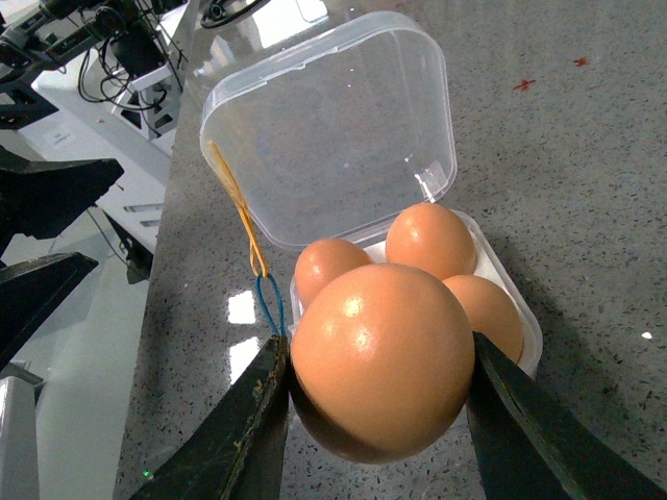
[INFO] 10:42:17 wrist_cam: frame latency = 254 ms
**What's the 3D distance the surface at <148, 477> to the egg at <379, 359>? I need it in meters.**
0.198 meters

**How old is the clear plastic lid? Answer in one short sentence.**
I can't tell how old the lid is from a photo.

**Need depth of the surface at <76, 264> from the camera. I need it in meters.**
0.182 meters

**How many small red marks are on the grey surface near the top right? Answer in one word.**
Two

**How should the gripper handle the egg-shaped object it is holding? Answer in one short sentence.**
Hold it gently and set it down slowly, in case it cracks.

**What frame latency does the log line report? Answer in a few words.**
254 ms

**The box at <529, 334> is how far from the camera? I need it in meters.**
0.157 meters

